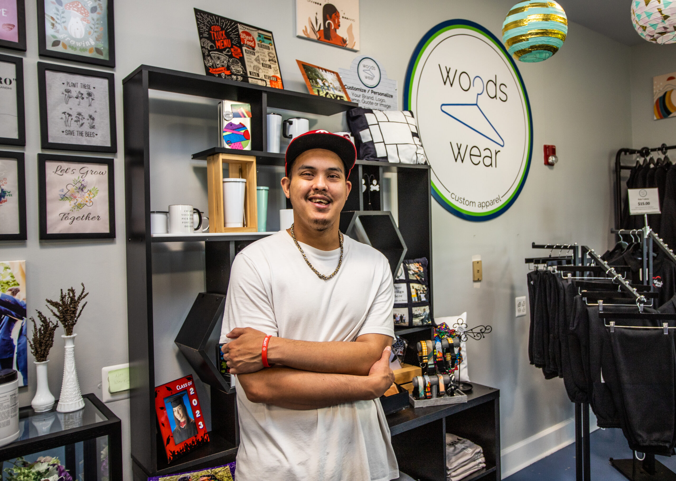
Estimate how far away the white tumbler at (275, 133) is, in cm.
183.7
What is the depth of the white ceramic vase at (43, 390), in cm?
145.2
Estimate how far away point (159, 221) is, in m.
1.596
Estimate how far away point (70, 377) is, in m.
1.478
